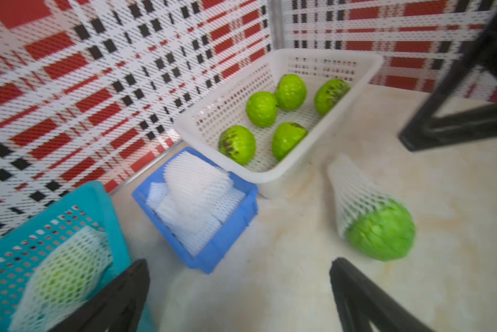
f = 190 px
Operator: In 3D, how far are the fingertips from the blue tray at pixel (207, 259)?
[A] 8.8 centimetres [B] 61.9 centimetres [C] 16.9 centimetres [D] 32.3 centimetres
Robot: [C] 16.9 centimetres
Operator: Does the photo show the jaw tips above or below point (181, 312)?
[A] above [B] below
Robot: [A] above
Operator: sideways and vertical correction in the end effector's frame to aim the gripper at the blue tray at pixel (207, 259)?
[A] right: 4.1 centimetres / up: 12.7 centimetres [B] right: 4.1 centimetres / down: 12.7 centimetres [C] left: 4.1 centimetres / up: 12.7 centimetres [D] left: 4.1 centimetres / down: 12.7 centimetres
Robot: [D] left: 4.1 centimetres / down: 12.7 centimetres
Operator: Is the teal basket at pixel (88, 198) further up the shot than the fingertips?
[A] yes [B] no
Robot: [A] yes
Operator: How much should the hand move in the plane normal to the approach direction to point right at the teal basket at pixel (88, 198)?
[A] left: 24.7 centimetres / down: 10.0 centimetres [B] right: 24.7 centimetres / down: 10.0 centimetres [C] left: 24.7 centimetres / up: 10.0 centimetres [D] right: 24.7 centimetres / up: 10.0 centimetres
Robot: [A] left: 24.7 centimetres / down: 10.0 centimetres
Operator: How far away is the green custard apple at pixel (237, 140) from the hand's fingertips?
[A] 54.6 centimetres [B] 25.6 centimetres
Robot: [B] 25.6 centimetres
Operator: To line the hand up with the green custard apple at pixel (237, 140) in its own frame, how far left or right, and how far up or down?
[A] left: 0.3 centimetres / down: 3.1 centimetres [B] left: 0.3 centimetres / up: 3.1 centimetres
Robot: [A] left: 0.3 centimetres / down: 3.1 centimetres
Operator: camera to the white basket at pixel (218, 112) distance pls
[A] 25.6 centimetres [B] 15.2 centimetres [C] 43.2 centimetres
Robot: [C] 43.2 centimetres
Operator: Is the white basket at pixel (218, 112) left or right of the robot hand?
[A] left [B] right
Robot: [A] left
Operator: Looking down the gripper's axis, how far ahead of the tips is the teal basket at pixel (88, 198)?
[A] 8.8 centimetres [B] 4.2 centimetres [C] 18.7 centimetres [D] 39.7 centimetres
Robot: [C] 18.7 centimetres
